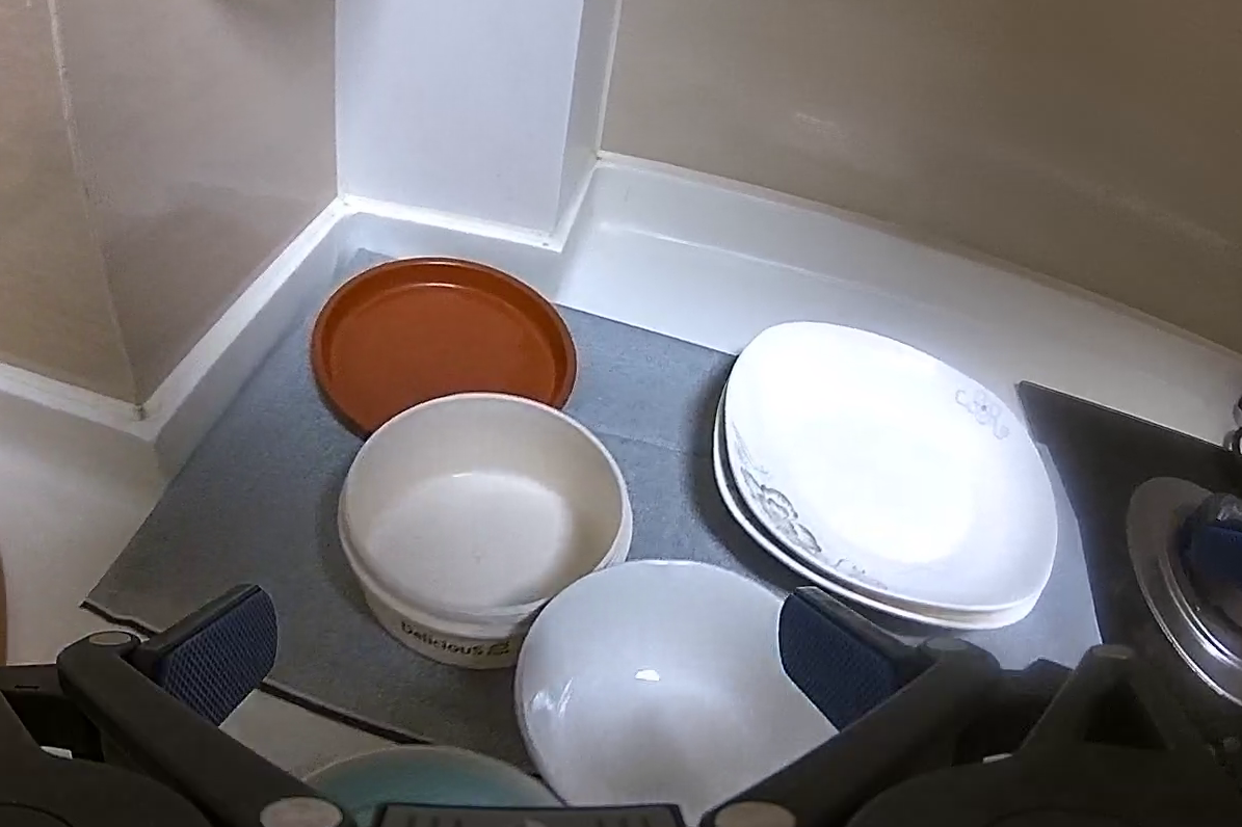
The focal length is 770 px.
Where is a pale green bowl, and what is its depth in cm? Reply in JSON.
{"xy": [430, 777], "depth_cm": 22.3}
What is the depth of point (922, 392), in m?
0.445
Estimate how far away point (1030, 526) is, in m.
0.362
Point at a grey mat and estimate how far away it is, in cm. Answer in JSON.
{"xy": [242, 481], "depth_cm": 35.9}
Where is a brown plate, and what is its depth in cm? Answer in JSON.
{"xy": [442, 346], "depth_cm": 44.6}
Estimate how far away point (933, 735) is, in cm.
7.2
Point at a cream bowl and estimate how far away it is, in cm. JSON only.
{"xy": [481, 524], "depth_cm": 35.0}
